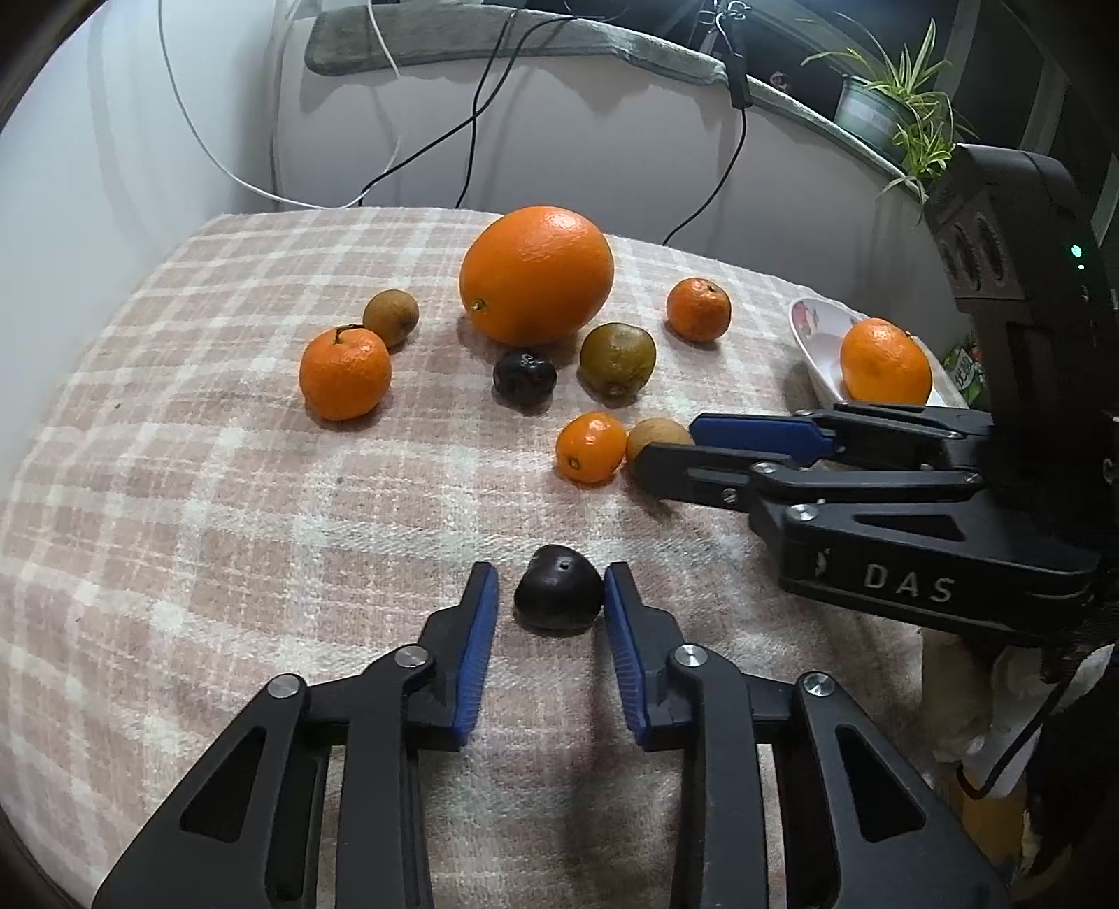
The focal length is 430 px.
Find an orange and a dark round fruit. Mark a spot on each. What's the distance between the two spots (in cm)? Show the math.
Orange: at (538, 273), depth ≈ 15.6 cm
Dark round fruit: at (561, 588), depth ≈ 11.1 cm
Gap in the image plane ≈ 10.8 cm
Depth gap = 15.6 - 11.1 = 4.5 cm
Distance = √(gap in the image plane² + depth gap²) = √(10.8² + 4.5²) = 11.7 cm
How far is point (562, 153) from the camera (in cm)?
37.4
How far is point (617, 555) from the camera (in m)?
0.14
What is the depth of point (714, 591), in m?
0.14
